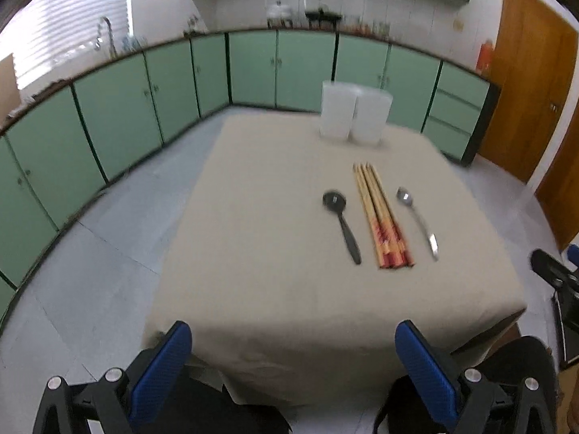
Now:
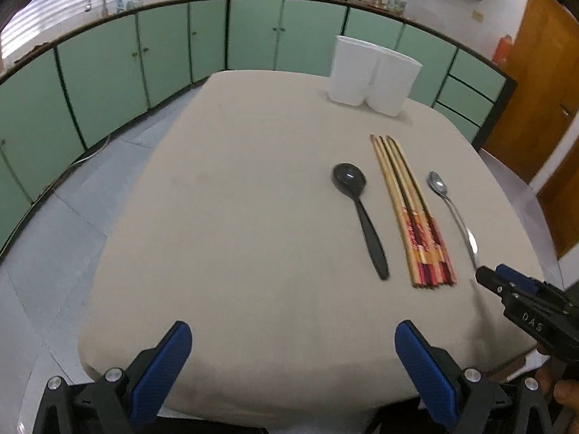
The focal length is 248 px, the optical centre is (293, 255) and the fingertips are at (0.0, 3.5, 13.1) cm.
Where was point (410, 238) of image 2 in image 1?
[378, 237]
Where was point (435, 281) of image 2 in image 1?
[396, 264]
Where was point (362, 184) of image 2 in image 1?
[343, 205]
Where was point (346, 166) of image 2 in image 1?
[332, 193]
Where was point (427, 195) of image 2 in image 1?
[395, 206]
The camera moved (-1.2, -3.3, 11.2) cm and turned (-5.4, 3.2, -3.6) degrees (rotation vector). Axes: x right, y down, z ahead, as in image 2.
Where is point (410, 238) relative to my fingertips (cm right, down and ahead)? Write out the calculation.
Match in image 1: (378, 237)
Lens distortion: too large to triangulate
Depth by eye ≈ 21.8 cm
Right of the camera ≈ 11.2 cm
Down from the camera ≈ -1.7 cm
Offset = (right, down, depth) - fingertips = (11.2, -1.7, 21.8) - (0.0, 3.5, 13.1) = (11.2, -5.2, 8.7) cm
Between the fingers? no
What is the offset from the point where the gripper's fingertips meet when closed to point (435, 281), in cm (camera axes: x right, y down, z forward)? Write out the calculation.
Match in image 1: (396, 264)
Lens distortion: too large to triangulate
Depth by eye ≈ 19.4 cm
Right of the camera ≈ 12.6 cm
Down from the camera ≈ 2.3 cm
Offset = (right, down, depth) - fingertips = (12.6, 2.3, 19.4) - (0.0, 3.5, 13.1) = (12.6, -1.2, 6.3) cm
Between the fingers? no
